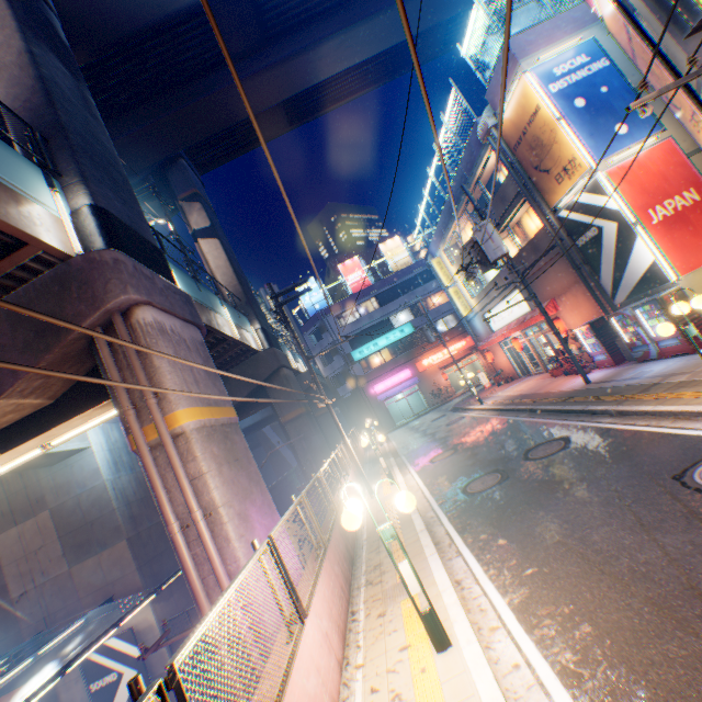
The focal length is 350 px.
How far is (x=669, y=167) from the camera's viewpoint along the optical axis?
11.9m

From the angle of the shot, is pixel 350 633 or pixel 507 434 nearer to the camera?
pixel 350 633

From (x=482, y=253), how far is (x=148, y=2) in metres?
19.3

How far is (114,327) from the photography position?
27.1 ft

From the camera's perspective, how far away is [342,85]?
89.1ft

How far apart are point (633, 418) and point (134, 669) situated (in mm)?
21469

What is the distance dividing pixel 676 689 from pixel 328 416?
107 ft

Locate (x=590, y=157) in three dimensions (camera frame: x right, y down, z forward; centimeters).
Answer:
(827, -668, 1211)

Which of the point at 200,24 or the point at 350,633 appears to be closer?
the point at 350,633

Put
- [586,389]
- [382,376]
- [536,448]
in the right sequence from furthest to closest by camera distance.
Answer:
[382,376] > [586,389] > [536,448]

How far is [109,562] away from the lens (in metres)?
16.8

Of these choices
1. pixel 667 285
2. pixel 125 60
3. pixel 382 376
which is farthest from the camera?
pixel 382 376

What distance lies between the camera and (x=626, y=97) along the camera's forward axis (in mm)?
12359

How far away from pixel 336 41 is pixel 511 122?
48.6 ft

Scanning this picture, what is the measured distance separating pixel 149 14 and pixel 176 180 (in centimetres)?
921

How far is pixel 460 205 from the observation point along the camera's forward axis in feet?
71.1

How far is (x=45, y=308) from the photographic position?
7.85m

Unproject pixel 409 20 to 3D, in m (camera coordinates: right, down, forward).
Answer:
(3.86, -21.77, 23.11)

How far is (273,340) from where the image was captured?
926 inches

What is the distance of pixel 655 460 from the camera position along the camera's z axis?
22.2ft

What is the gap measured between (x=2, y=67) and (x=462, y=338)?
38295 millimetres

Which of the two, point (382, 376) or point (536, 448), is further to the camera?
point (382, 376)

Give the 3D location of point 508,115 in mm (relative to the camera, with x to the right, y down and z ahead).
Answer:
(6411, -9583, 14297)
